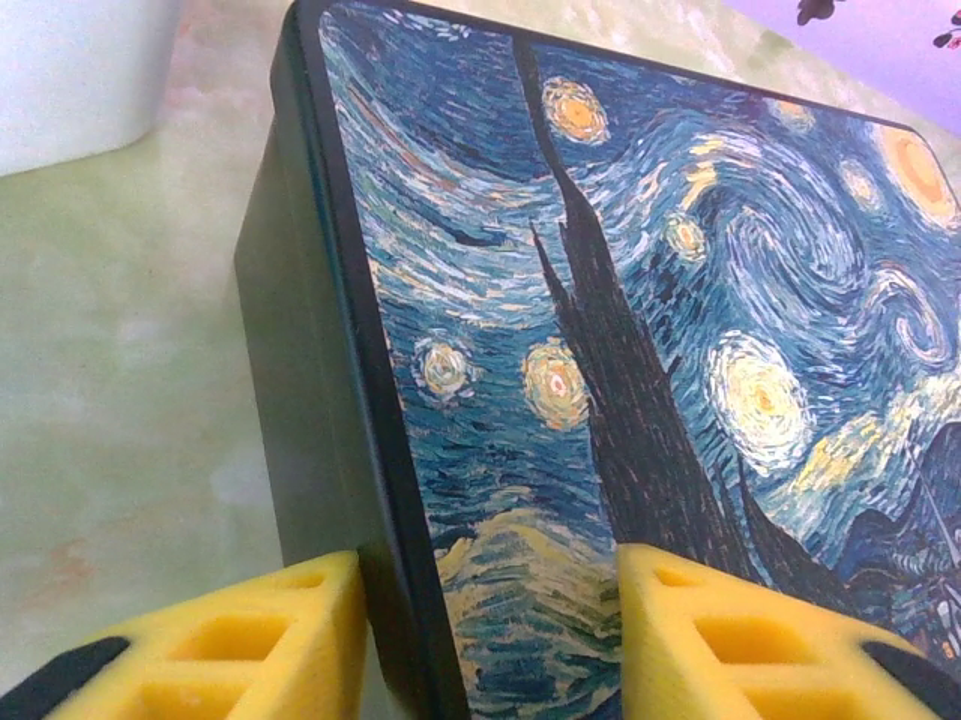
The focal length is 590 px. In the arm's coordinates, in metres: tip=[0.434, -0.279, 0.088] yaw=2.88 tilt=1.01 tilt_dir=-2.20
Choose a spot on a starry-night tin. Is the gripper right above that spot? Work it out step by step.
Starry-night tin: pixel (578, 299)
Spot straight below the gripper: (487, 543)
Error right in the picture ~ 0.014 m
Error up in the picture ~ 0.044 m
Picture right, in the arm's axes = (cos(yaw), sin(yaw)) = (cos(2.88), sin(2.88)) = (-0.966, 0.259)
Picture up, in the arm's axes = (-sin(yaw), cos(yaw)) = (-0.259, -0.966)
Move = error right * picture right + error up * picture up = 0.014 * (-0.966, 0.259) + 0.044 * (-0.259, -0.966) = (-0.025, -0.039) m
New position = tip + move = (0.434, -0.279) + (-0.025, -0.039) = (0.409, -0.318) m
Length of the move = sqrt((-0.025)**2 + (-0.039)**2) = 0.046 m
Lined up (within 0.02 m)? 0.046 >= 0.02, so no
